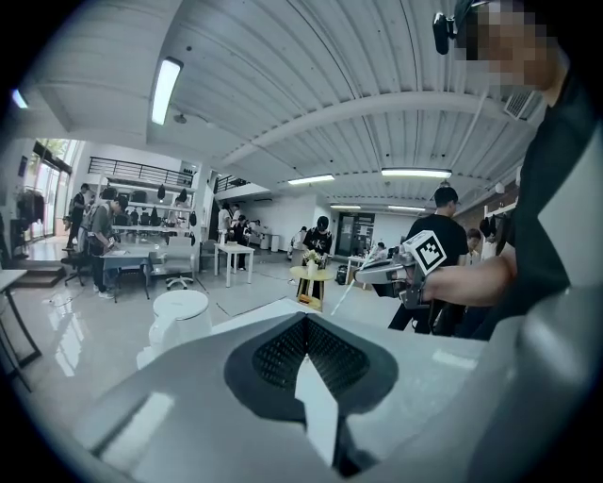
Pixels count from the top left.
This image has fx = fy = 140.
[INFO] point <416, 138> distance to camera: 150 cm
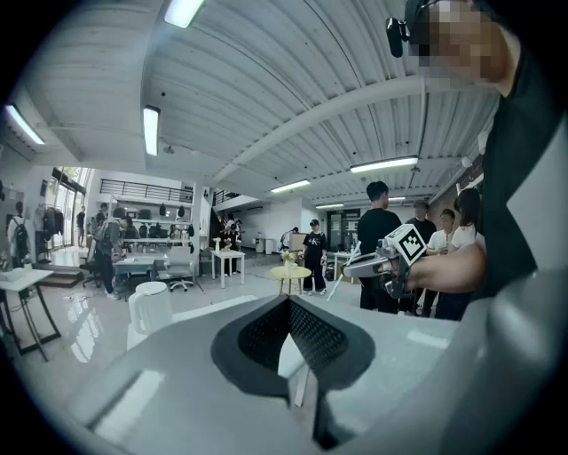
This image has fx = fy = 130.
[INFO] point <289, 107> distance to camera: 139 cm
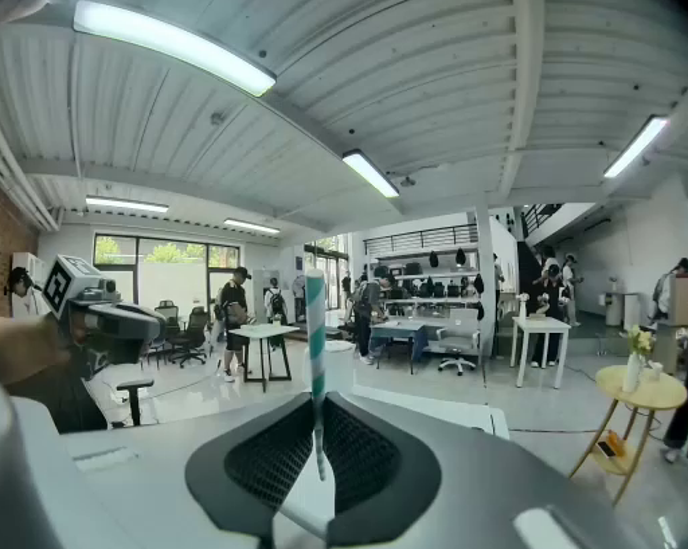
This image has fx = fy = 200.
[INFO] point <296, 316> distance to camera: 587 cm
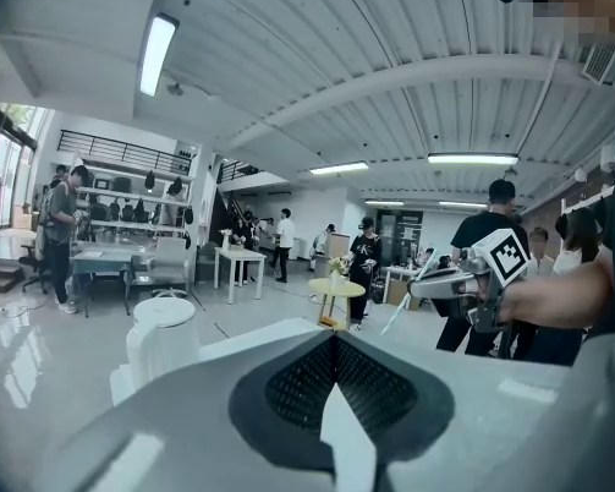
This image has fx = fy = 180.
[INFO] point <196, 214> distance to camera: 316 cm
